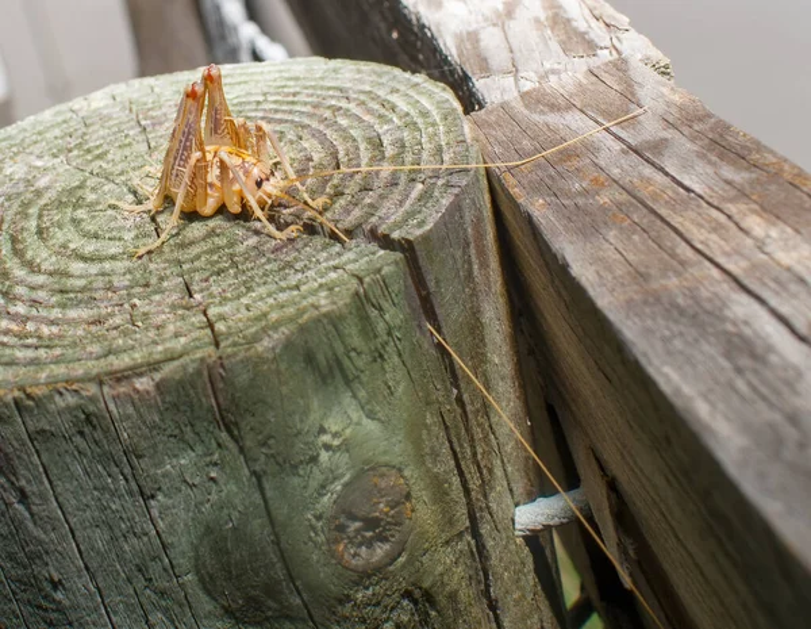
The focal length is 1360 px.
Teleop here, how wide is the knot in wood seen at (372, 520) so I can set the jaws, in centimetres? ~1.5 centimetres.
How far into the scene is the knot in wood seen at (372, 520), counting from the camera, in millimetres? ~249 millimetres.
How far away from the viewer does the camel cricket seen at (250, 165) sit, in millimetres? ~279 millimetres.
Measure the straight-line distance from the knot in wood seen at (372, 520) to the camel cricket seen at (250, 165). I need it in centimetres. ~7.8 centimetres.
